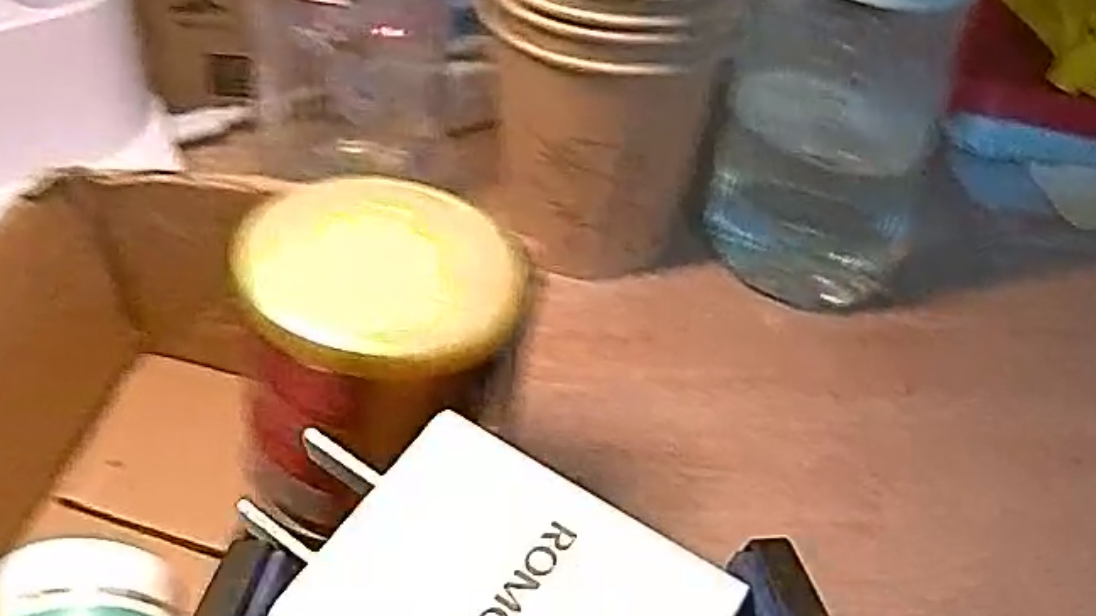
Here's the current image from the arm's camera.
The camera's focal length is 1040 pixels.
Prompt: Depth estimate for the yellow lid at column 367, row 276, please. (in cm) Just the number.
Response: 20

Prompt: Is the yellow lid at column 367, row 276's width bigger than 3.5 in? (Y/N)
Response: N

